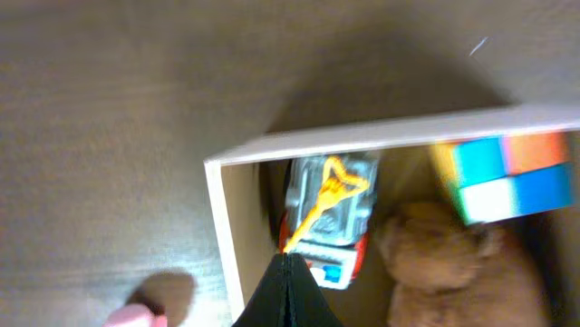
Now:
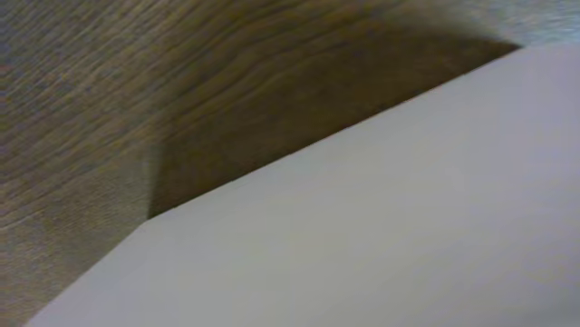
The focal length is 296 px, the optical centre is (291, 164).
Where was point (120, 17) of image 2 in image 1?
[310, 14]
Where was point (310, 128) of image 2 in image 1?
[392, 114]
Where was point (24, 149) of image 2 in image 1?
[200, 66]
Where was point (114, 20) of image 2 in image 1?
[305, 14]
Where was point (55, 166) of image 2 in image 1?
[215, 84]
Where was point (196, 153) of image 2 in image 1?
[316, 106]
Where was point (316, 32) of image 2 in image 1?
[417, 63]
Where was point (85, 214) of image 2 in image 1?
[218, 122]
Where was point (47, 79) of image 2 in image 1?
[243, 30]
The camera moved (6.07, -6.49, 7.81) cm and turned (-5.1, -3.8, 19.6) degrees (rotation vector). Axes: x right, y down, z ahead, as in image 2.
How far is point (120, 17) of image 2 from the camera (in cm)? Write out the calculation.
In image 1: (310, 14)
Lens distortion: small
Corrected for the turn = (310, 14) rotated by (5.1, 3.8, -19.6) degrees = (272, -21)
Shift in x = 272 − 120 = 152 px
Pixels from centre = 272 − 291 = -19 px
Depth = (focal length × move right − pixels from centre × move ahead) / shift = (296 × 6.07 − (-19) × 7.81) / 152 = (1796.72 − (-148.39)) / 152 = 1945.11 / 152 = 12.8 cm
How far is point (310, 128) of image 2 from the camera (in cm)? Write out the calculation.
In image 1: (392, 114)
Lens distortion: small
Corrected for the turn = (392, 114) rotated by (5.1, 3.8, -19.6) degrees = (388, 49)
Shift in y = 49 − 128 = -79 px
Pixels from centre = 49 − 164 = -115 px
Depth = (focal length × move down − pixels from centre × move ahead) / shift = (296 × (-6.49) − (-115) × 7.81) / (-79) = (-1921.04 − (-898.15)) / (-79) = -1022.89 / (-79) = 12.9 cm
